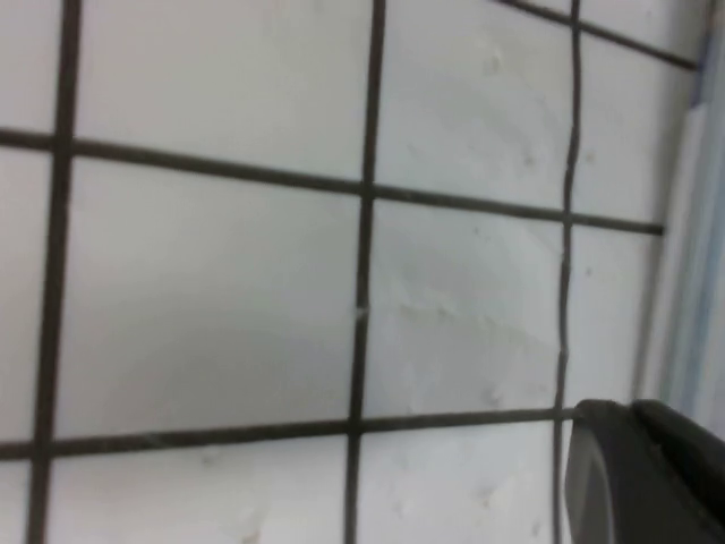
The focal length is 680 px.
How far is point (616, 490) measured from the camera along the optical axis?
3.27 inches

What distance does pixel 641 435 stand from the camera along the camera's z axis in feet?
0.318

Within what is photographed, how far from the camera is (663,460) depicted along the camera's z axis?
9.1cm

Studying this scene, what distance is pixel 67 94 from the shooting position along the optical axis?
0.138m

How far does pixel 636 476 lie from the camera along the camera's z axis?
0.281 feet

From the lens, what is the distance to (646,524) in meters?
0.075
